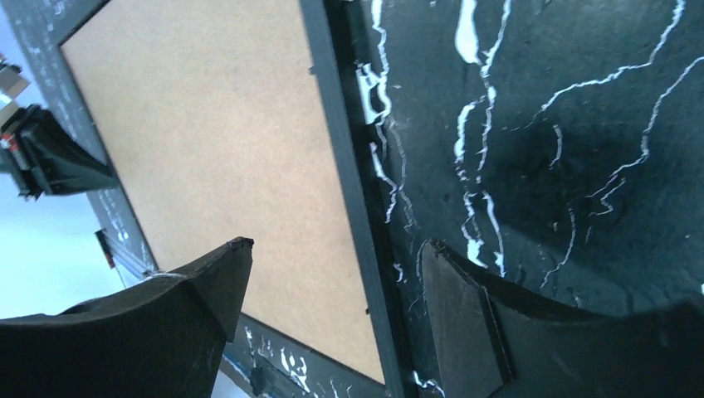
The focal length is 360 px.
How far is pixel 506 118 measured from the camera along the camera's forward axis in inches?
5.66

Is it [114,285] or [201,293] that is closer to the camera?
[201,293]

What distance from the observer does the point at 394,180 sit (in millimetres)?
193

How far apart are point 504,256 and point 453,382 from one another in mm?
82

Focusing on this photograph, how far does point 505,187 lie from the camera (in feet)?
0.510

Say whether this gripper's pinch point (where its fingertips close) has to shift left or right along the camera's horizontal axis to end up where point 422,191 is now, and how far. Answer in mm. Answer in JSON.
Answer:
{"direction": "right", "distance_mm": 43}

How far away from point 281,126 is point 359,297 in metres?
0.123

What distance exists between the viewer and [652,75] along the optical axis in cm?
11.1

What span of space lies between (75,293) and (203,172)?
65.0 centimetres

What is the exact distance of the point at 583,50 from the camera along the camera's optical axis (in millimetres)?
119

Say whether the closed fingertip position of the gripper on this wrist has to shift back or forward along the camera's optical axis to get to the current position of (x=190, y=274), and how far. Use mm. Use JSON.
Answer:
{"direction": "back", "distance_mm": 52}

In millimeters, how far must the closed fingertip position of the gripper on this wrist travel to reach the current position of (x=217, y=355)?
59

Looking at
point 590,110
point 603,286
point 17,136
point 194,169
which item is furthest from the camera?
point 17,136

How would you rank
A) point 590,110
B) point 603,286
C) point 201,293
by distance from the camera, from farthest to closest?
point 603,286
point 590,110
point 201,293

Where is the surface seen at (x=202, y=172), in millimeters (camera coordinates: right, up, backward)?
(-136, 27, -325)

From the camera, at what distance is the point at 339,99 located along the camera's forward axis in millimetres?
182

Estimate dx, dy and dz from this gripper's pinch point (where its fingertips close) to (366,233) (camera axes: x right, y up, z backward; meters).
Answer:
(0.016, 0.000, -0.059)

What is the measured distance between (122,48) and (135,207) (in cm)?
24.2

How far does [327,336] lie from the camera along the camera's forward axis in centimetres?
29.4

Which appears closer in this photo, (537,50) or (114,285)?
(537,50)

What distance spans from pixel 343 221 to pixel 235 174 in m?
0.114

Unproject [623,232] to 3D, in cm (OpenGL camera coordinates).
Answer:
(10.1, -1.1, -13.3)

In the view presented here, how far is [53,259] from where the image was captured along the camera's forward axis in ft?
2.290

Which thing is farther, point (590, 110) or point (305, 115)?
point (305, 115)

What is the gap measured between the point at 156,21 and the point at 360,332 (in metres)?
0.285

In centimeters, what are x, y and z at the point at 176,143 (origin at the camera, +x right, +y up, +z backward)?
(-16.6, 5.6, -33.8)

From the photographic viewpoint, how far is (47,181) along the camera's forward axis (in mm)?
440
